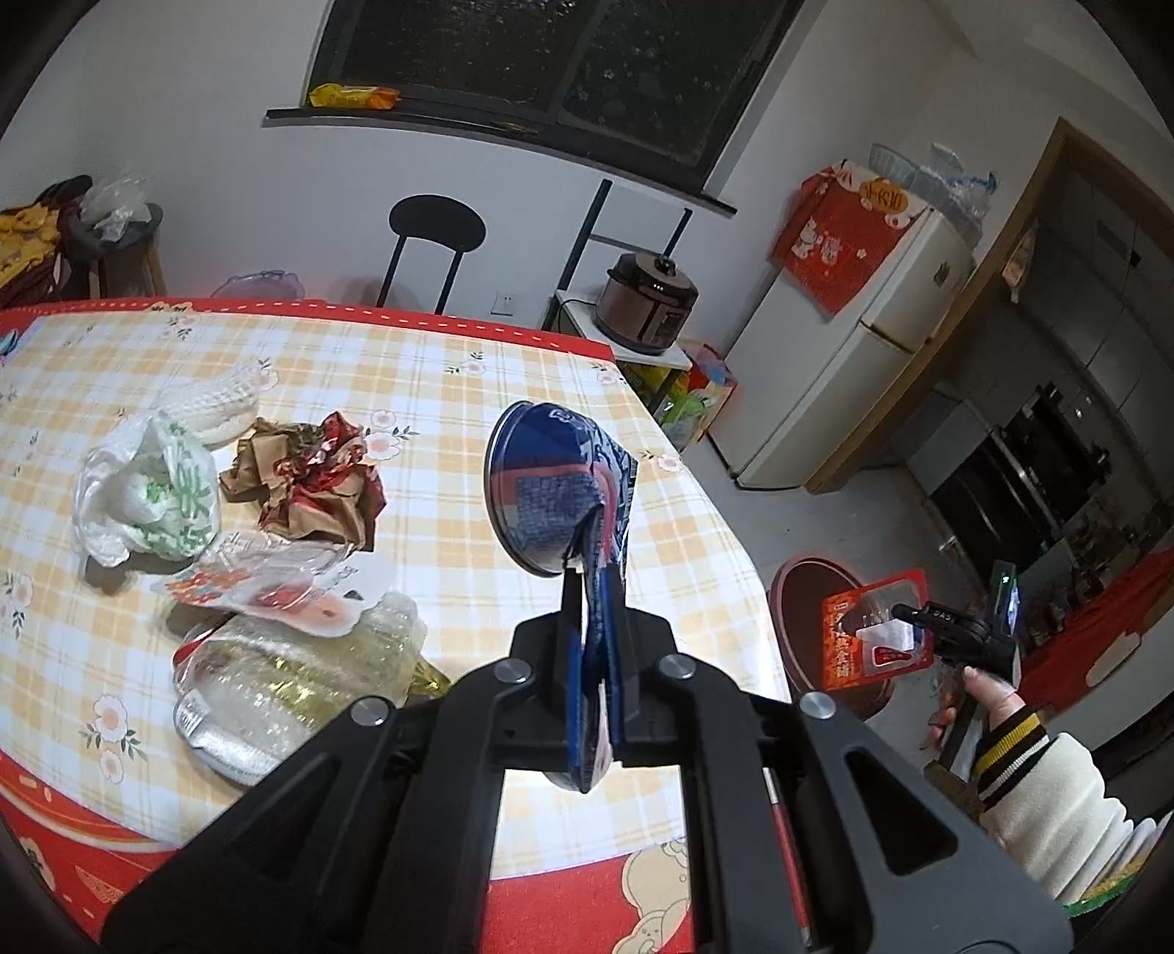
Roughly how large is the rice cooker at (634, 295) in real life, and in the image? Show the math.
Real size ≈ 25.3 cm
Edges: (607, 282), (684, 321)
Size in pixels = √((684 − 607)² + (321 − 282)²) = 86 px
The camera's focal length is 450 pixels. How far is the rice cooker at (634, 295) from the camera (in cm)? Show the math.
Depth = focal length × real size / size in pixels = 450 × 25.3 / 86 = 132.4 cm
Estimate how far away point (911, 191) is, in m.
1.013
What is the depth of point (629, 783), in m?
0.280
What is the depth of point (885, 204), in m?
1.078
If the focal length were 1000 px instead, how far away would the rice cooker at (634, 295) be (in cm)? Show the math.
Depth = focal length × real size / size in pixels = 1000 × 25.3 / 86 = 294.2 cm
